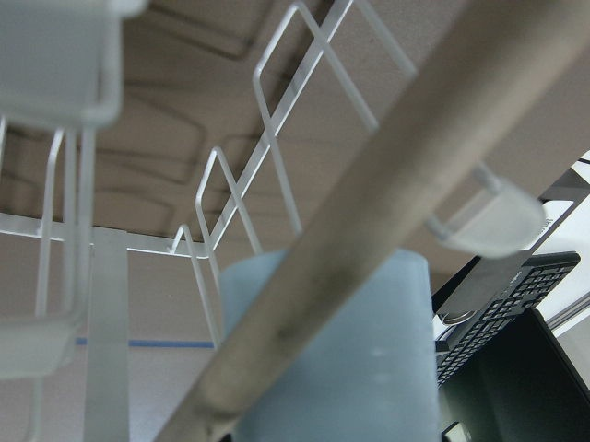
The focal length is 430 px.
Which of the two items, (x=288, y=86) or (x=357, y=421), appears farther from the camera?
(x=288, y=86)

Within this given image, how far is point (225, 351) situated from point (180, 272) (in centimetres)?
24.8

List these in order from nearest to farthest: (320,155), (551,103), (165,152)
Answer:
(165,152)
(320,155)
(551,103)

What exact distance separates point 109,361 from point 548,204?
44.9 centimetres

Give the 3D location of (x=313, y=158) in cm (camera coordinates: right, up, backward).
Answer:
(1.2, 4.0, -27.9)

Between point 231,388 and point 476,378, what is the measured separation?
531 millimetres

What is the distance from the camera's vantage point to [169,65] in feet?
0.691

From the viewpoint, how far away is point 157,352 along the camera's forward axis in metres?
0.396

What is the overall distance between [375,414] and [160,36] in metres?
0.185

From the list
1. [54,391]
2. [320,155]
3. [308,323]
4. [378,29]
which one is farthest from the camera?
[54,391]

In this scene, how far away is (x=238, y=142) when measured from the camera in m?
0.253

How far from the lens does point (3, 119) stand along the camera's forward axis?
7.88 inches

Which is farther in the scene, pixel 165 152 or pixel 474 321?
pixel 474 321

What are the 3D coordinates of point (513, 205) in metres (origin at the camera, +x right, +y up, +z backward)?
(0.049, 0.003, -0.096)

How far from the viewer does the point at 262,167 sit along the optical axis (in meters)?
0.271

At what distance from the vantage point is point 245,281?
111 millimetres

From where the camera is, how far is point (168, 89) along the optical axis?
21.9cm

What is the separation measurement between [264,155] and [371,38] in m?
0.087

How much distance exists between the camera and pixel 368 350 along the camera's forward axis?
0.331 feet

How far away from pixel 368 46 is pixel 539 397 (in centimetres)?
41.8

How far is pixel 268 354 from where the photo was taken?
0.260 feet

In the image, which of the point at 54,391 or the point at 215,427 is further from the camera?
the point at 54,391

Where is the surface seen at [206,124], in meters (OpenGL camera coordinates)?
(-0.051, 0.053, -0.239)
